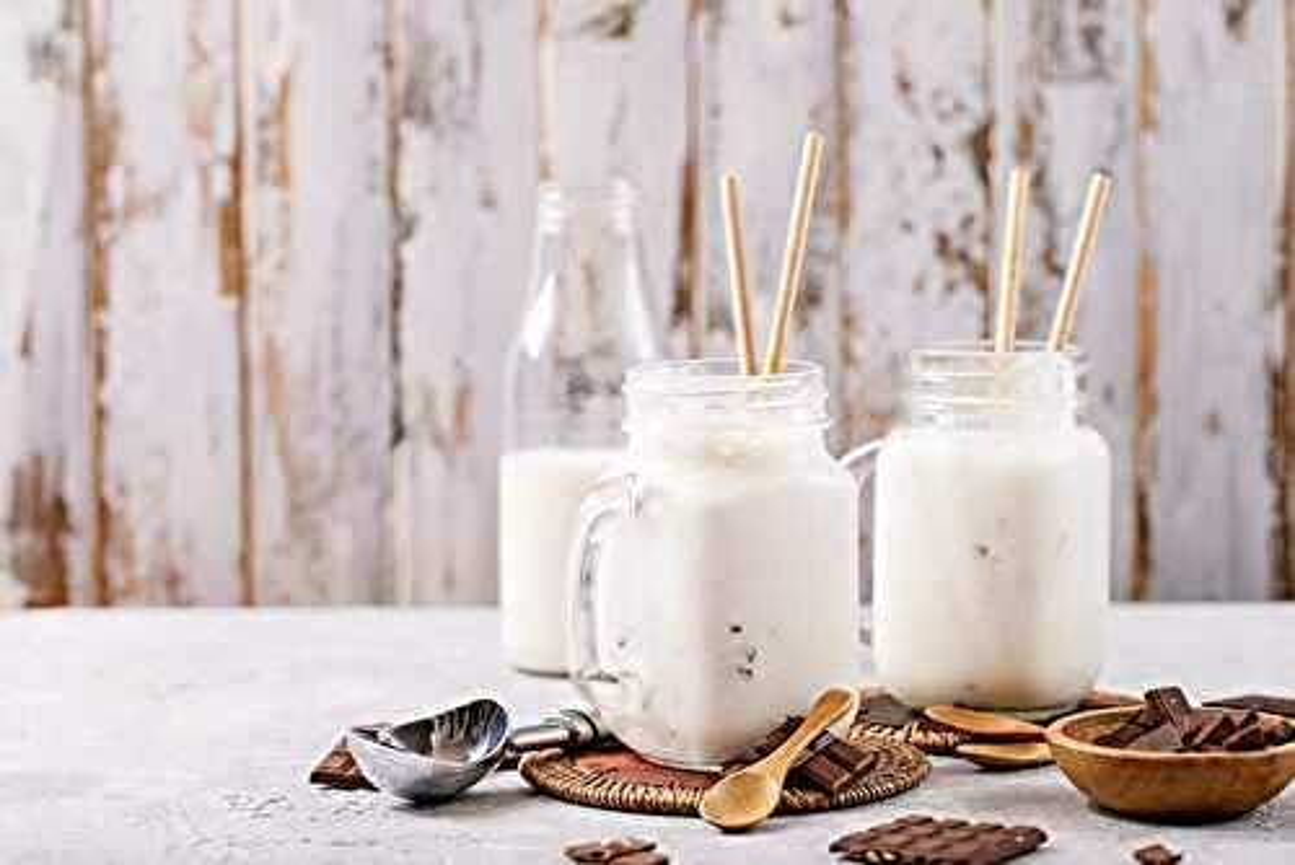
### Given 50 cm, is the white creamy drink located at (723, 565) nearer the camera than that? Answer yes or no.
No

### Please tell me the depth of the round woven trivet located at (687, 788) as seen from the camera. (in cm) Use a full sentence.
The round woven trivet located at (687, 788) has a depth from the camera of 107.1 cm.

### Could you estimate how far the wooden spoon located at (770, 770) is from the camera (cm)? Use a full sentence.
The wooden spoon located at (770, 770) is at a depth of 105.4 cm.

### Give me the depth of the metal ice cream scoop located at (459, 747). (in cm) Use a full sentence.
From the lens, the metal ice cream scoop located at (459, 747) is about 110.1 cm away.

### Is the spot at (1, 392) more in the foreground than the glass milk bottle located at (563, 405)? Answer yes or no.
No

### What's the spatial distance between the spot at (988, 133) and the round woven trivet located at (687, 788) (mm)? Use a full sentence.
distance from the spot at (988, 133) to the round woven trivet located at (687, 788) is roughly 601 mm

